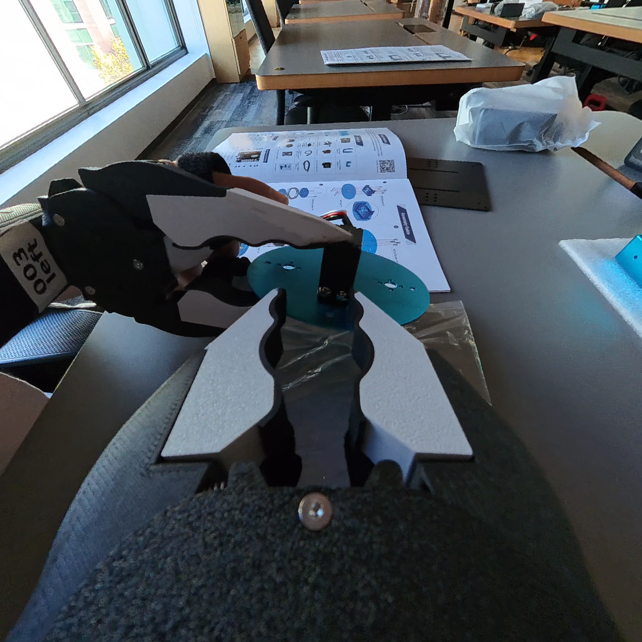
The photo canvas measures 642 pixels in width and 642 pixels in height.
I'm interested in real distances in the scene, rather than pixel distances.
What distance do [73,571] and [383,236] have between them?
309 millimetres

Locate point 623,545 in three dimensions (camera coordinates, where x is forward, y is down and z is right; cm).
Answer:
(13.6, 11.1, 15.0)

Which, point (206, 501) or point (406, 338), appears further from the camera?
point (406, 338)

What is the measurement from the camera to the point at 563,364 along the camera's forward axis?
198 millimetres

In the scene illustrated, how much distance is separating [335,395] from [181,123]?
3.574 metres

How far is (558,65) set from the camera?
3.085 metres

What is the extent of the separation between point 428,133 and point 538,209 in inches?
10.13

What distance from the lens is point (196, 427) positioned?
6.8 centimetres

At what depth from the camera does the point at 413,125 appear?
0.502 m

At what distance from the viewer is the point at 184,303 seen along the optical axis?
0.163 meters

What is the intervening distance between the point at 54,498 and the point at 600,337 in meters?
0.383

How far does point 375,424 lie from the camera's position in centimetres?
6.9

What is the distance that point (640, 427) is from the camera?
170 mm

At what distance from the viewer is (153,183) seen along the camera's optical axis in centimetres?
13.0

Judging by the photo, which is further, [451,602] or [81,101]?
[81,101]

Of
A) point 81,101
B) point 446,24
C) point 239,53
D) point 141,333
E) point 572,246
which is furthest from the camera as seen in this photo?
point 239,53

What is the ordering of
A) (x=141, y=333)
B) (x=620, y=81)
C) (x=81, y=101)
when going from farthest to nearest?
(x=620, y=81), (x=81, y=101), (x=141, y=333)

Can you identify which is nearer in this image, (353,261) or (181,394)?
(181,394)

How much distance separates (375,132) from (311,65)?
23.57 inches

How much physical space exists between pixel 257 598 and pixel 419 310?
14.7cm

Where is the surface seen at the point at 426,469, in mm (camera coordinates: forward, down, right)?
(60, 33, 23)

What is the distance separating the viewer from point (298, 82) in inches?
30.77

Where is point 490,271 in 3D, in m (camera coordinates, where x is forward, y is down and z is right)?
(0.262, -0.047, 0.162)
